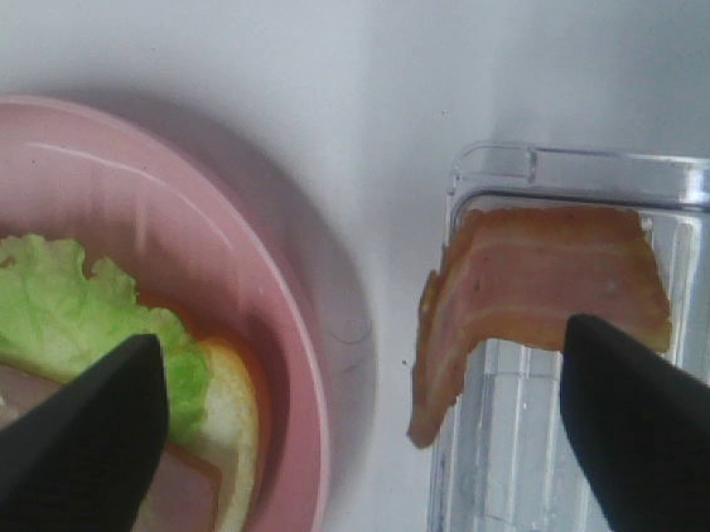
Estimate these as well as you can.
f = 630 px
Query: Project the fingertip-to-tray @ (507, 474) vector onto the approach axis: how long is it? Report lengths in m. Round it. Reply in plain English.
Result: 0.07 meters ahead.
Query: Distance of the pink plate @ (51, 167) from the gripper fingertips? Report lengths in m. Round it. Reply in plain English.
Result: Around 0.16 meters to the pink plate.
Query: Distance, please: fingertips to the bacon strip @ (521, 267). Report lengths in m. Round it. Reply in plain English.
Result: That's about 0.09 meters.
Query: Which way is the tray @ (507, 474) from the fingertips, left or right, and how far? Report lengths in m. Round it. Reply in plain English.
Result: About 0.05 meters to the right.
